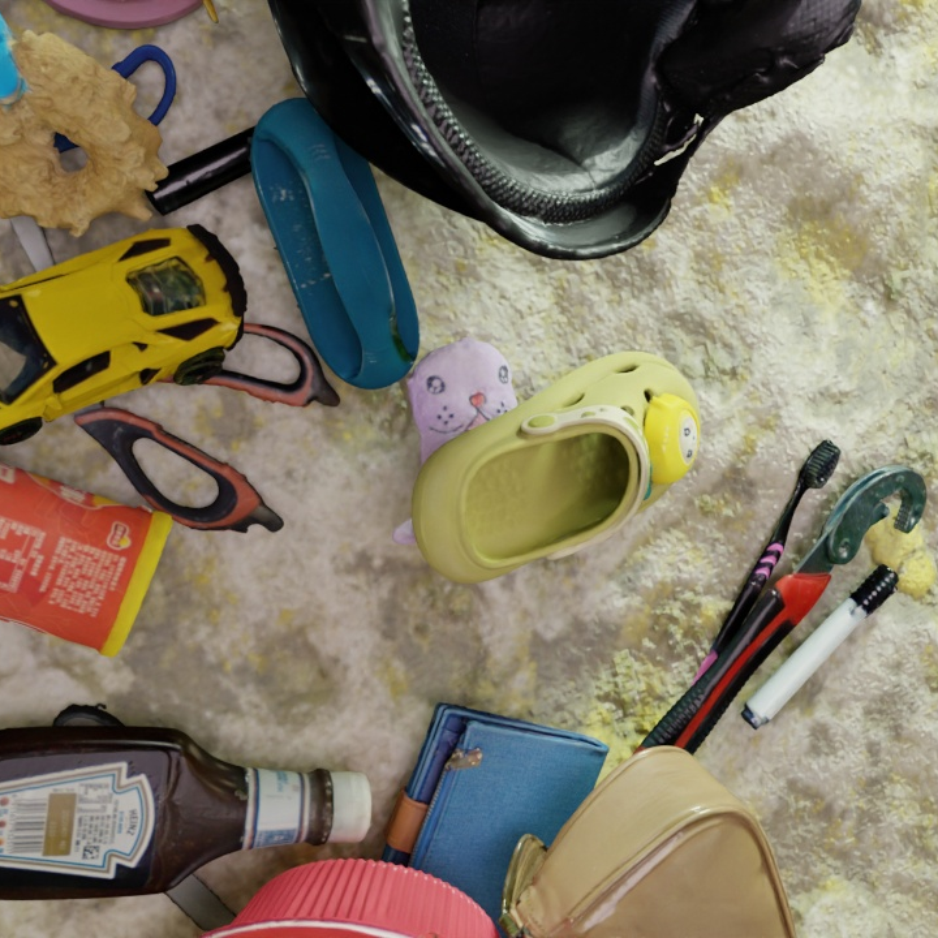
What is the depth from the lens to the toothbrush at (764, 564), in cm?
71.0
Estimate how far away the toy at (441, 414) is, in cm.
62.4
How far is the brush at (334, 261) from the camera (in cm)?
57.0
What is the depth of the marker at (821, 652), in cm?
72.9
